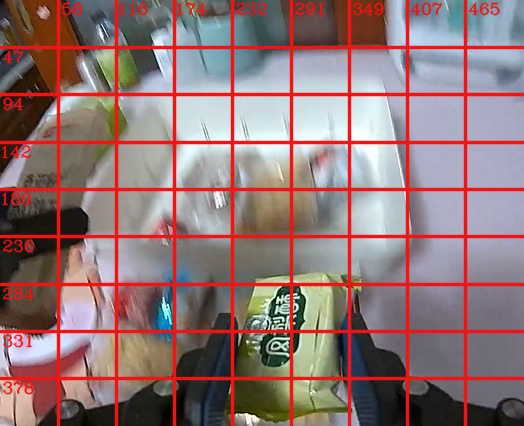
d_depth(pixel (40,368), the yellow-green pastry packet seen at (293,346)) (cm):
19.8
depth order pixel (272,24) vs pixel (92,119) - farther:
pixel (272,24)
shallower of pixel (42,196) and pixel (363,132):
pixel (42,196)
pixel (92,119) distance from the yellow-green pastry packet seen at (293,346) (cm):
14.6
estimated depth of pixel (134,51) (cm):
72.3
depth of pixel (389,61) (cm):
58.5
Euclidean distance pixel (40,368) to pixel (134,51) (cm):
70.4
